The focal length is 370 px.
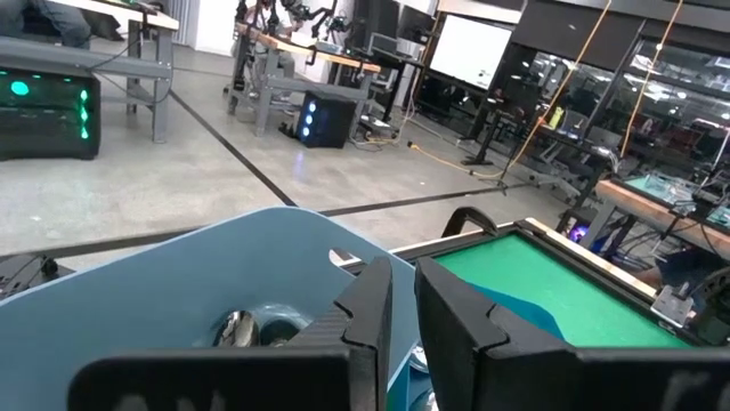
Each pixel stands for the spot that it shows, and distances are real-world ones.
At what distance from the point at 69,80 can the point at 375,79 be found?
8.812 ft

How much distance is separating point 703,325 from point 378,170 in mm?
2735

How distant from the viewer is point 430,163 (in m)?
3.898

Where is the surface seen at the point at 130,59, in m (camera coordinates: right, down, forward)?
(-1.375, -0.860, 2.112)

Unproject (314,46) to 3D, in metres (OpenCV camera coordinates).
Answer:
(-0.441, -1.317, 2.981)

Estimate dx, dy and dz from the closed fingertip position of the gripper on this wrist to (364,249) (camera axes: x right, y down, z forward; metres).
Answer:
(-0.014, 0.019, 0.239)

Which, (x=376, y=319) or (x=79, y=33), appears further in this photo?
(x=79, y=33)

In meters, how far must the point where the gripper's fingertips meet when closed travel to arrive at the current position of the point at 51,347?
0.222

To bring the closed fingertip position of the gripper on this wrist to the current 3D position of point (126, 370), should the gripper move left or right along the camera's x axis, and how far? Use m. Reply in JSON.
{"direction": "left", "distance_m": 0.034}

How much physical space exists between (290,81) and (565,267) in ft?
9.187

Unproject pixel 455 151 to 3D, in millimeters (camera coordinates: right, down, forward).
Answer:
(1091, -724, 4641)

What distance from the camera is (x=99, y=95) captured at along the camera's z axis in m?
1.946

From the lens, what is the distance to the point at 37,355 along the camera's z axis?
201 mm

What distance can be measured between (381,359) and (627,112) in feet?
15.952

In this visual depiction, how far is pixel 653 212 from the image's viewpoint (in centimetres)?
164.1

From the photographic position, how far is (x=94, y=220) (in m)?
1.613

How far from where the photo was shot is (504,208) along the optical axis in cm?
340.1

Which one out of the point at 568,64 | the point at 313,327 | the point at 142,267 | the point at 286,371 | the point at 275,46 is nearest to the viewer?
the point at 286,371

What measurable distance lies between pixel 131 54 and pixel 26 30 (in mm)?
510

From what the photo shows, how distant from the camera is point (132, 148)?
228.4cm

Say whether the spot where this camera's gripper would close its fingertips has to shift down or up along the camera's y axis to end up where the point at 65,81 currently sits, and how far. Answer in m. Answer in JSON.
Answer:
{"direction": "up", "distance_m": 0.656}

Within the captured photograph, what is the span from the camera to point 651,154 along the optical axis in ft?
12.427

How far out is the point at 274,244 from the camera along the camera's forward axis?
35.5 cm

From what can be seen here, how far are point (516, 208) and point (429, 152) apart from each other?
122.9 cm

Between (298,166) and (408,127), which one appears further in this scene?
(408,127)

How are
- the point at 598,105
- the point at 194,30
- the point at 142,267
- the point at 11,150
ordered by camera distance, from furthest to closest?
the point at 194,30 > the point at 598,105 > the point at 11,150 > the point at 142,267

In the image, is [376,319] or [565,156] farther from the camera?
[565,156]
